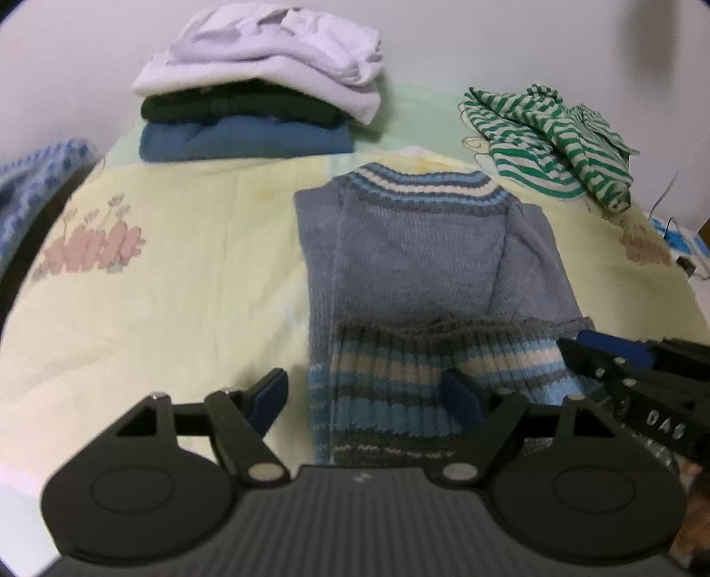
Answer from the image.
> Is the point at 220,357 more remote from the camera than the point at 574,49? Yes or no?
No.
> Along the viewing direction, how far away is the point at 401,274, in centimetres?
20.7
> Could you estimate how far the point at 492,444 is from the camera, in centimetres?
7.0
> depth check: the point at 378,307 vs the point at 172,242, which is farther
point at 172,242
